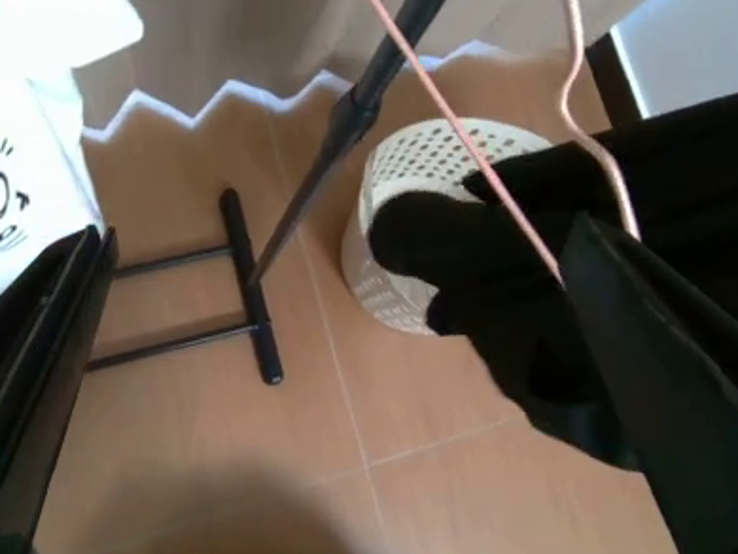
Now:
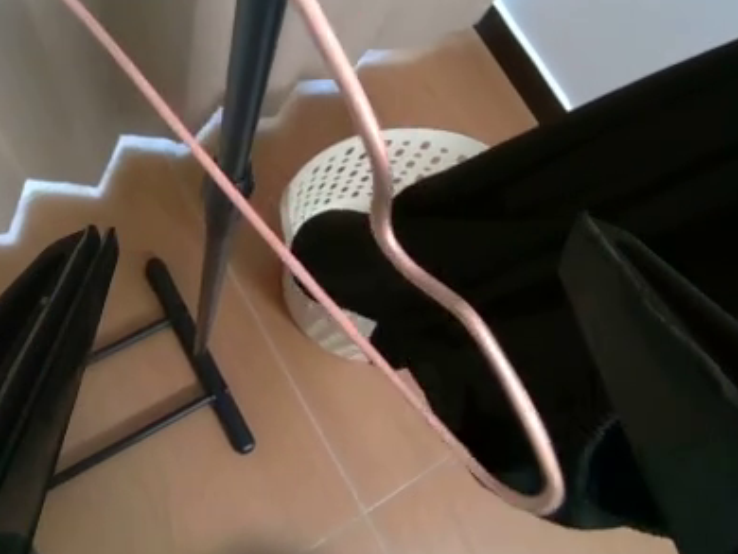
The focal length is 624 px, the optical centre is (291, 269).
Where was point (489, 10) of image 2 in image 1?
[604, 36]
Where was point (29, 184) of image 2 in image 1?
[135, 94]
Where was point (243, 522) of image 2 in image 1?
[255, 445]
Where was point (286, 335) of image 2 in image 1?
[334, 291]
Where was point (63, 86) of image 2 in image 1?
[195, 11]
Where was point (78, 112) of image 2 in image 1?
[200, 39]
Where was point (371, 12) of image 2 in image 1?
[488, 6]
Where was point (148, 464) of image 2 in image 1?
[184, 372]
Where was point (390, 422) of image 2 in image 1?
[409, 392]
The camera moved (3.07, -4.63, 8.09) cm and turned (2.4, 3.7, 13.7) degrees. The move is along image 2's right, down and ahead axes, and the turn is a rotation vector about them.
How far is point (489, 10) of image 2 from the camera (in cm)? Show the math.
Match in image 1: (604, 36)
Lens distortion: small
With the camera's turn undone = (604, 36) rotated by (-2.4, -3.7, -13.7) degrees = (493, 11)
Disparity in x = 493 − 489 = 4 px, too small to triangulate
Estimated depth ≈ 148.4 cm
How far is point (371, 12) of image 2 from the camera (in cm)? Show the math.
Match in image 1: (488, 6)
Lens distortion: small
With the camera's turn undone = (488, 6) rotated by (-2.4, -3.7, -13.7) degrees = (380, 7)
Disparity in x = 380 − 371 = 9 px, too small to triangulate
Estimated depth ≈ 120.7 cm
